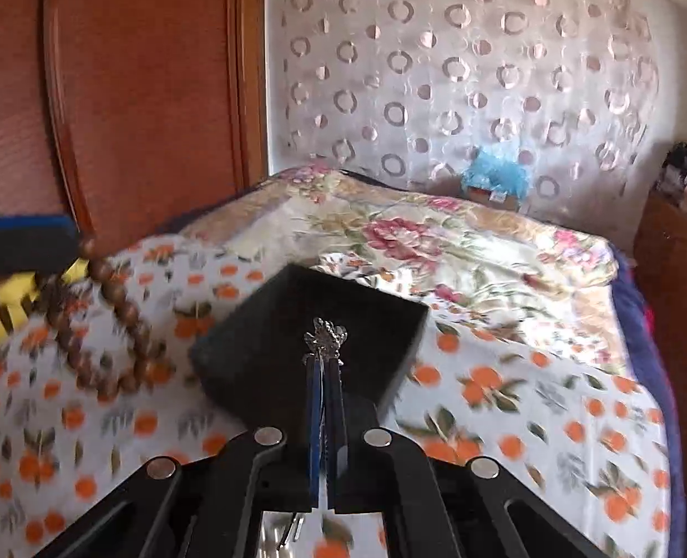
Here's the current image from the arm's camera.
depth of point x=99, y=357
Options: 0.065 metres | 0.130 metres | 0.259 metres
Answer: 0.259 metres
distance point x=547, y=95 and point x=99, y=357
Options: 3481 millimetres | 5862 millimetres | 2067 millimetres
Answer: 2067 millimetres
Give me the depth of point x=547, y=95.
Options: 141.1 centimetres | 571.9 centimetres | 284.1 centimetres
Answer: 141.1 centimetres
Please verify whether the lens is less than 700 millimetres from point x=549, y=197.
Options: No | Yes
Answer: No
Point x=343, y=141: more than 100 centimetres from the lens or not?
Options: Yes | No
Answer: Yes
